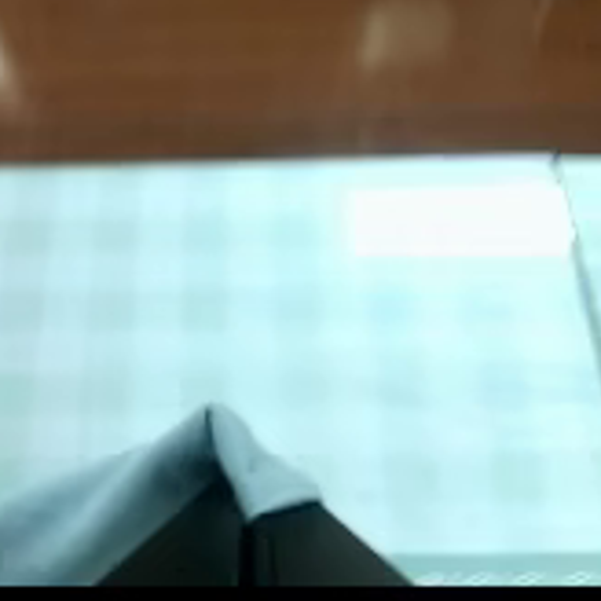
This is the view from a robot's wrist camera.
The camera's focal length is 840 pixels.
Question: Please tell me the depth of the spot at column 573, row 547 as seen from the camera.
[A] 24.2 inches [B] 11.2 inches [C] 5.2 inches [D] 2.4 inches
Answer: A

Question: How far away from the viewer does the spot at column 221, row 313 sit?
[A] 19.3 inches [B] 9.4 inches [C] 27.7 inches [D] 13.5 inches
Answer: C

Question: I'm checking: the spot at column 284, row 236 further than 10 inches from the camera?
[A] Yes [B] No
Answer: A

